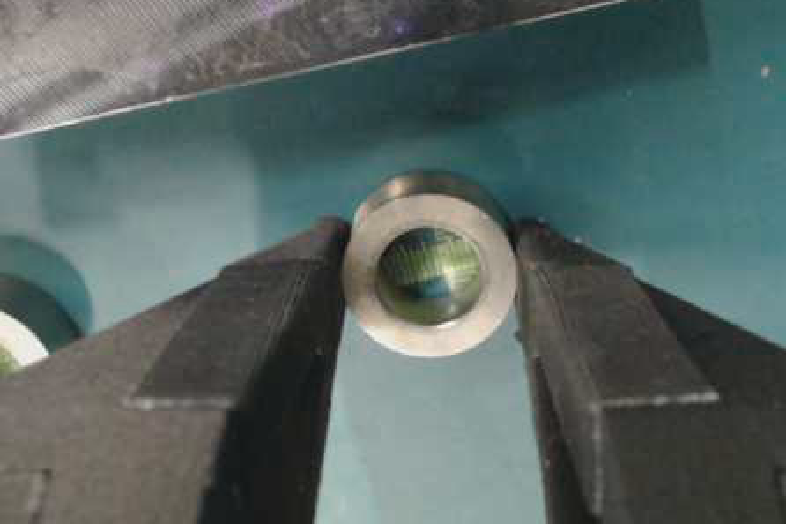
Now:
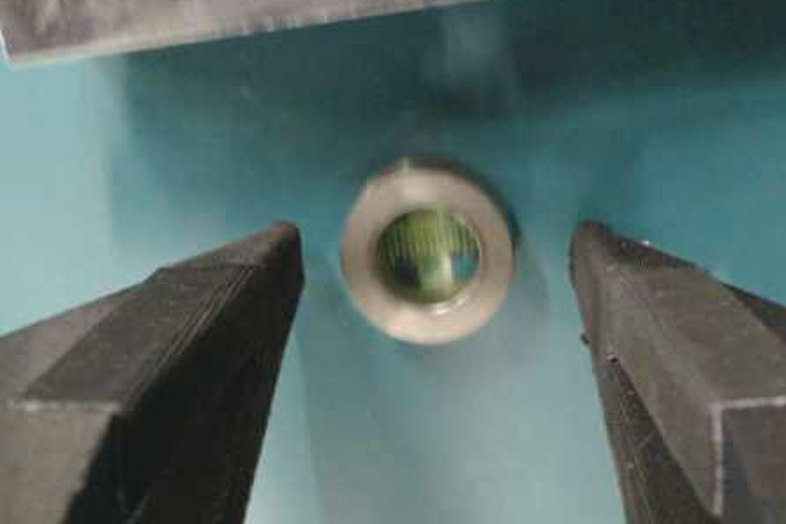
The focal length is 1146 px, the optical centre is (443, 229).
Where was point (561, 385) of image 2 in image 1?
hidden
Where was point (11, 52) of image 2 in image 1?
out of view
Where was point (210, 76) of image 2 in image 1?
out of view
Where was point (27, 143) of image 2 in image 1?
out of view
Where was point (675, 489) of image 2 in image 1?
on the gripper
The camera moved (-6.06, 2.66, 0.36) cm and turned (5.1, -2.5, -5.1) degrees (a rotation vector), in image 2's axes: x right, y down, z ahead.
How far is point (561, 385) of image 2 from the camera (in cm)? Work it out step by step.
Match in image 1: hidden, so can't triangulate
Estimated depth ≈ 17.9 cm
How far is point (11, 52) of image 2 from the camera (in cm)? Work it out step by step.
Match in image 1: out of view, so can't triangulate
Estimated depth ≈ 14.3 cm
